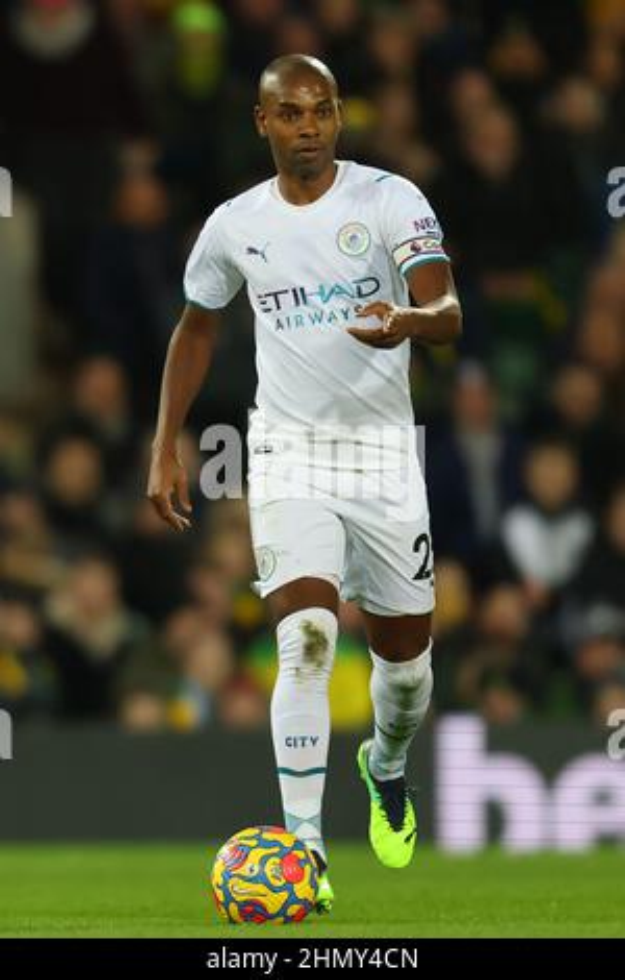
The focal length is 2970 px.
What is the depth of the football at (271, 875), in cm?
882.0
